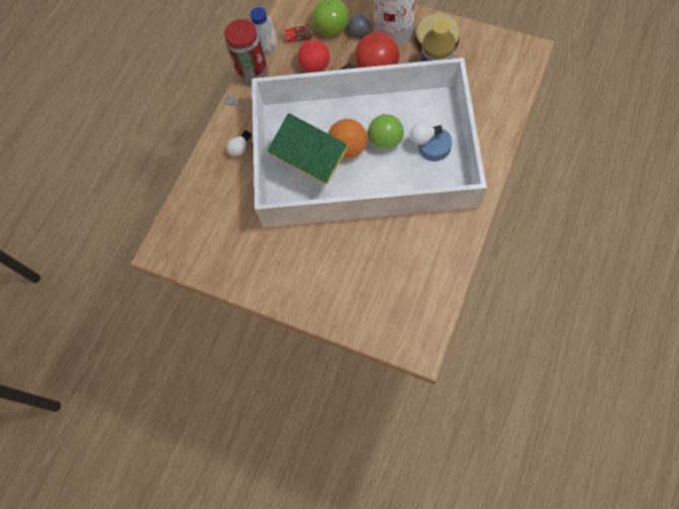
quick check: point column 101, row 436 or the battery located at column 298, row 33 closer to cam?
the battery located at column 298, row 33
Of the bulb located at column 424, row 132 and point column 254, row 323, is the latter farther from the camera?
yes
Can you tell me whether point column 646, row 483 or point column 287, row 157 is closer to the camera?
point column 287, row 157
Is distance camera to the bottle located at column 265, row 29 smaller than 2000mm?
yes
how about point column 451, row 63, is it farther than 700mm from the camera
yes
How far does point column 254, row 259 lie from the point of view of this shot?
~1080mm
